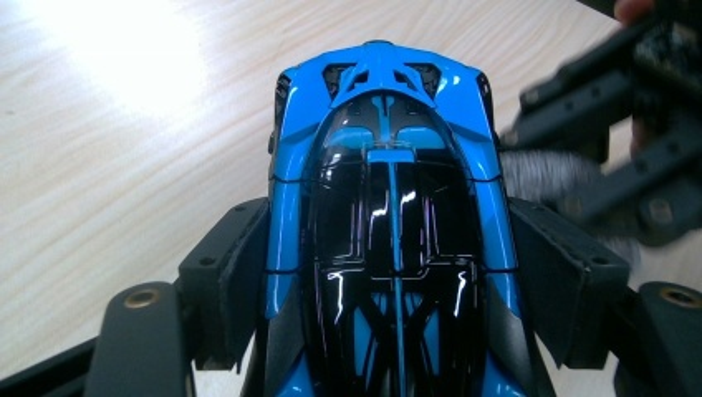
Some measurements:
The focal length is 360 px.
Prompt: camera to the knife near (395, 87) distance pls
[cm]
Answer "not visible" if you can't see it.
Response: not visible

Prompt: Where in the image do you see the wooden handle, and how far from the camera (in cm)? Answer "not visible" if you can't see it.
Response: not visible

Prompt: How far back from the lens is the toy car near (384, 224) in cm? Answer "not visible" if you can't see it.
Response: roughly 8.0 cm

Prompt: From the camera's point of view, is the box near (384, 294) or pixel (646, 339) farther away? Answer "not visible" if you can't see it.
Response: not visible

Prompt: Find which of pixel (421, 177) and pixel (658, 184) lies farther from the camera.
Response: pixel (658, 184)

